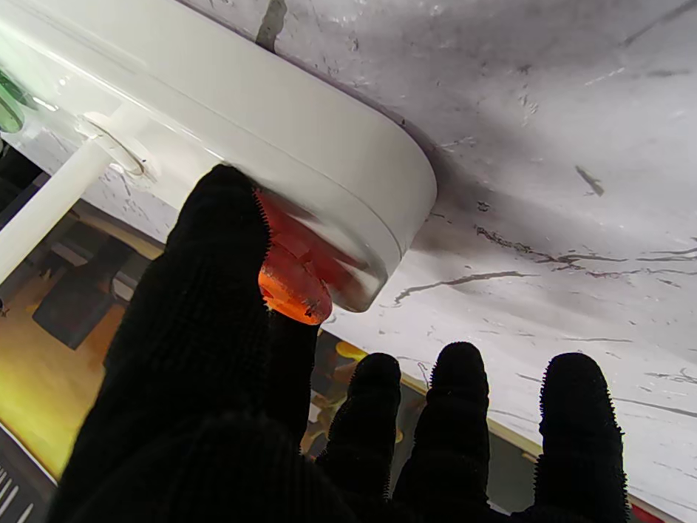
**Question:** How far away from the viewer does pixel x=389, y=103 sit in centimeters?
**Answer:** About 10.2 cm.

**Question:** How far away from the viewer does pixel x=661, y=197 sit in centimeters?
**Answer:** About 8.1 cm.

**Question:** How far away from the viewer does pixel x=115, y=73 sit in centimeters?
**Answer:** About 9.9 cm.

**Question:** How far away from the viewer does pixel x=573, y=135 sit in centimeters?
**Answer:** About 8.0 cm.

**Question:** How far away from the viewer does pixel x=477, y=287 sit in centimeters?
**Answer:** About 16.1 cm.

